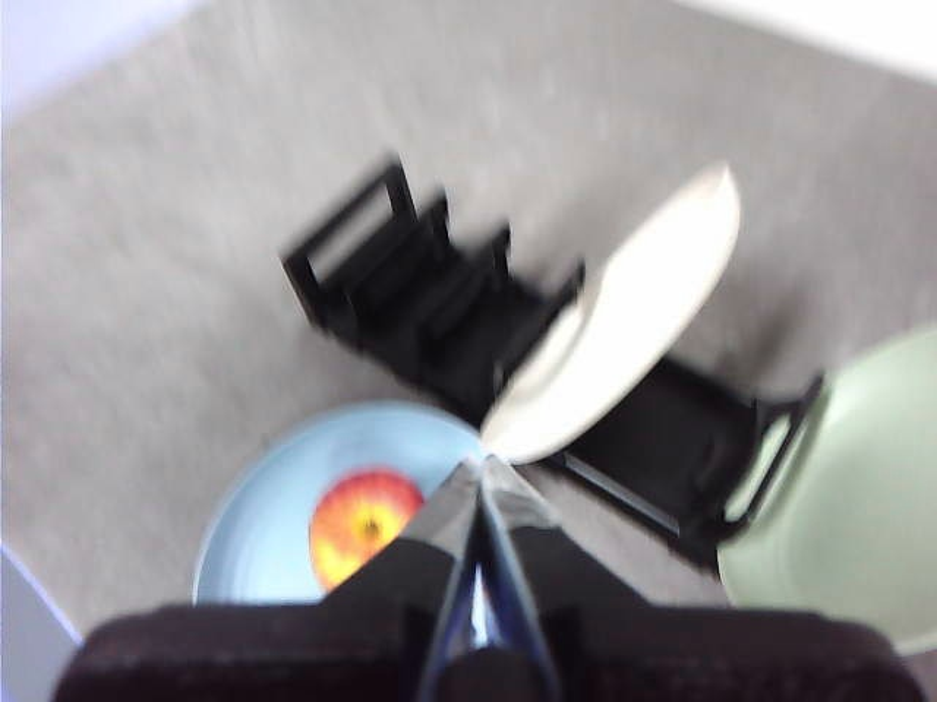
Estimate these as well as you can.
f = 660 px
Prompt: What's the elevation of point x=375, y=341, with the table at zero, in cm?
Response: 2.2 cm

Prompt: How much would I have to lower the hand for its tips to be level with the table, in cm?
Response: 27.7 cm

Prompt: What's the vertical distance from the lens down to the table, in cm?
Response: 40.3 cm

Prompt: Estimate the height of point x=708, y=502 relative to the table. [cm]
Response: 1.9 cm

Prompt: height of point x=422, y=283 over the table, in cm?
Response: 2.0 cm

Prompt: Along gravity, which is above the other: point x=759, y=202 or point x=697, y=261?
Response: point x=697, y=261

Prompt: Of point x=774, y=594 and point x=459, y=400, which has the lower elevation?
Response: point x=459, y=400

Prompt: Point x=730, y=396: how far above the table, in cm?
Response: 1.7 cm

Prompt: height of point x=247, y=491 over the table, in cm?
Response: 2.2 cm

